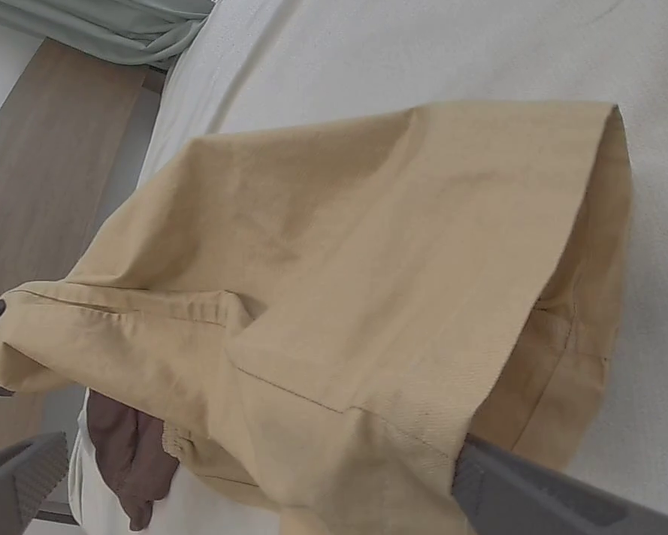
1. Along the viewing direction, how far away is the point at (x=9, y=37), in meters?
Its depth is about 0.911 m.
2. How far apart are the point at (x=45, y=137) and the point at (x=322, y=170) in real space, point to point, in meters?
Looks like 1.117 m.
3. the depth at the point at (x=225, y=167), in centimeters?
Somewhere near 22.1 cm.
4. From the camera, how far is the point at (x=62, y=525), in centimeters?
It's roughly 67.2 cm from the lens.
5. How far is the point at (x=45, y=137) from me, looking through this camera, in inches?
Looks like 35.2 in.
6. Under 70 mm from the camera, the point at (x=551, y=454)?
nope
